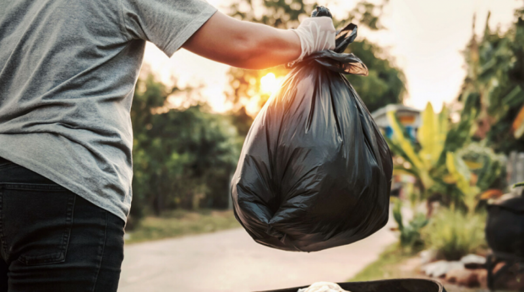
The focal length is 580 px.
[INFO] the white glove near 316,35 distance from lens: 1.51 m
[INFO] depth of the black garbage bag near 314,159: 1.47 m
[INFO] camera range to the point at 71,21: 1.38 m
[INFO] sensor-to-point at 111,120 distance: 1.41 m
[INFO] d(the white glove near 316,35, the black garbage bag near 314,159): 0.32 m
